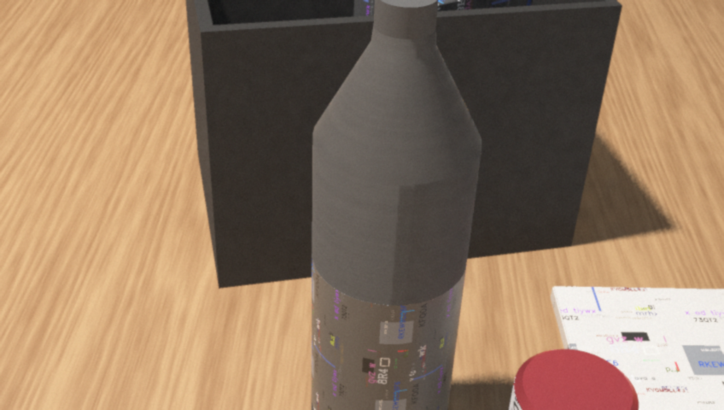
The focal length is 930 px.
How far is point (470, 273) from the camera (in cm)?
75.8
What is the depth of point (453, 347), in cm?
54.7
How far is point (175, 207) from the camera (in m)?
0.818
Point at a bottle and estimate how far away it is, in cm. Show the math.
Position in the image: (391, 221)
Endpoints: (313, 204), (473, 205)
Size in the image = √((473 - 313)² + (205 - 204)²) = 160 px
Actual size ≈ 8.4 cm
Distance = focal length · actual size / size in the image = 930 · 8.4 / 160 = 48.8 cm
